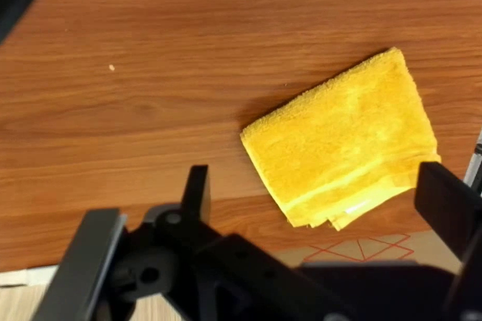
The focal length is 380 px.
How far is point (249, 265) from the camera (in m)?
0.09
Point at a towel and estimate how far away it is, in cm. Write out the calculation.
Pixel: (338, 147)
Edge pixels: (269, 191), (422, 103)
Size in the image = √((422 - 269)² + (191 - 103)²) = 177 px
Real size ≈ 18.7 cm
Distance = focal length × real size / size in the image = 380 × 18.7 / 177 = 40.1 cm
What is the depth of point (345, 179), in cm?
43.1
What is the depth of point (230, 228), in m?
0.48
